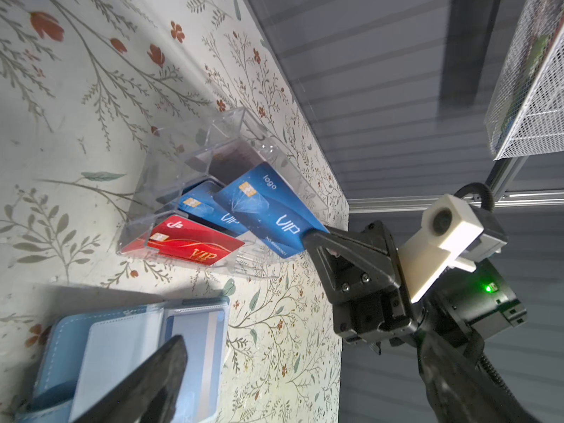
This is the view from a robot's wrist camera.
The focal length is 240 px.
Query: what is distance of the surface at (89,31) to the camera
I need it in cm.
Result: 18.2cm
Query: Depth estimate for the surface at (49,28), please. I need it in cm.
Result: 16.3cm
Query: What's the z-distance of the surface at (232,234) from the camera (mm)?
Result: 231mm
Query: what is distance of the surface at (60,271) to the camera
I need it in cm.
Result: 16.3cm
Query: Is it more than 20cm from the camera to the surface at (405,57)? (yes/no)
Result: yes
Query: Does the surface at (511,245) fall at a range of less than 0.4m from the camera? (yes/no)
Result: no
